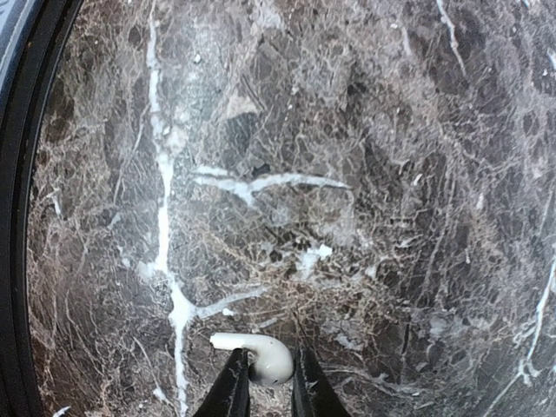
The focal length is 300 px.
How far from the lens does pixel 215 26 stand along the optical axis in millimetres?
136

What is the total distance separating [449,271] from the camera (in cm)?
13.1

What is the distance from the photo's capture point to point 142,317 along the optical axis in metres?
0.14

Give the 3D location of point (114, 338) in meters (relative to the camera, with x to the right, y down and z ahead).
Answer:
(-0.087, 0.072, 0.140)

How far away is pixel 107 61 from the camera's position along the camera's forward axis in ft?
0.46

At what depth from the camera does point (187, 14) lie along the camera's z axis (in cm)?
13.6

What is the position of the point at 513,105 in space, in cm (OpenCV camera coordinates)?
(14.4, -6.1, 12.7)

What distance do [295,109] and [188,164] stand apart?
2.23 inches

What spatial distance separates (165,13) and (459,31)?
0.17 meters

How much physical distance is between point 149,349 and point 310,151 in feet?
0.43

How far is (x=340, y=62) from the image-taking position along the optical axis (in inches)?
5.22

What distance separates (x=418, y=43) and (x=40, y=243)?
0.24m

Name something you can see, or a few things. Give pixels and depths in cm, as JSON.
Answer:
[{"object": "loose bud", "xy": [256, 352], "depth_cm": 8.7}]

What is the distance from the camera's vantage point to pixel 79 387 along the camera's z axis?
0.468 feet

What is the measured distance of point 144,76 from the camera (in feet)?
0.45
